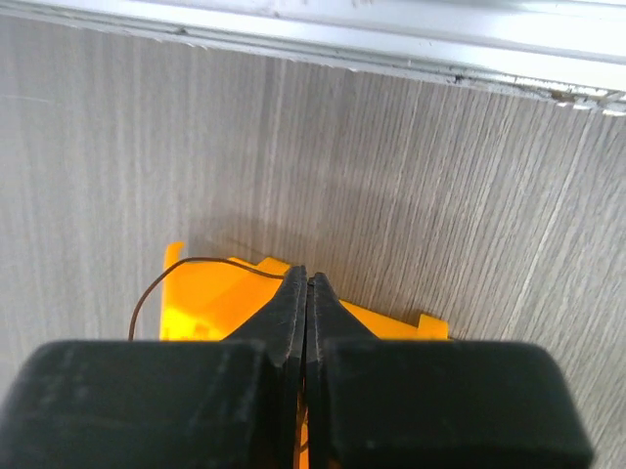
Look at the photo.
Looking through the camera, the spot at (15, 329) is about 33.1 cm away.
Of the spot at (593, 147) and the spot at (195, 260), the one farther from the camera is the spot at (195, 260).
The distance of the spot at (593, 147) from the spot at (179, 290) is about 19.0 cm.
